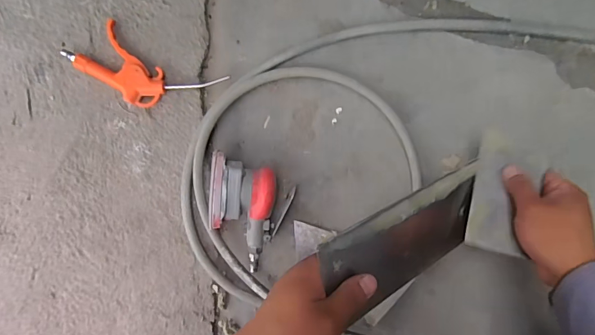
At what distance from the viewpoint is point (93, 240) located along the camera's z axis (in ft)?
1.901

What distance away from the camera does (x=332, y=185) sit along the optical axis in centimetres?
56.6

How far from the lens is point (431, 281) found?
0.542 metres

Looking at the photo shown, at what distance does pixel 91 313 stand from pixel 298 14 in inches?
21.34

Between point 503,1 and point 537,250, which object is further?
point 503,1

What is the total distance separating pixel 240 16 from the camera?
586 millimetres

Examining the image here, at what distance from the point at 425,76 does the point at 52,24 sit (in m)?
0.563

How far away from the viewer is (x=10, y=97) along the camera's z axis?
0.589 metres

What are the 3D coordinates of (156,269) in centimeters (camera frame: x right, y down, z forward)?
(-21.0, 15.2, 57.7)

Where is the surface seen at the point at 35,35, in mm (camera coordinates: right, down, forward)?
(-406, -205, 588)

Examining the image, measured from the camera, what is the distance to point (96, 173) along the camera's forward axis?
0.583 metres

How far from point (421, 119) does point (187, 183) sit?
34.4 cm

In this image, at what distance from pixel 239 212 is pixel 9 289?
1.316 ft

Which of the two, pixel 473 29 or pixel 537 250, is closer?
pixel 537 250

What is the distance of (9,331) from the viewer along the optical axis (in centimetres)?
58.6

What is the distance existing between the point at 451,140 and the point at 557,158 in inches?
5.15

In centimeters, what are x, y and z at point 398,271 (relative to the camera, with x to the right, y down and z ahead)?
(10.0, 10.4, 40.3)

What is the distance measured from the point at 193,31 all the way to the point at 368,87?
0.271m

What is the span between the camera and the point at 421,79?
0.557m

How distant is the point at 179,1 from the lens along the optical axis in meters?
0.584
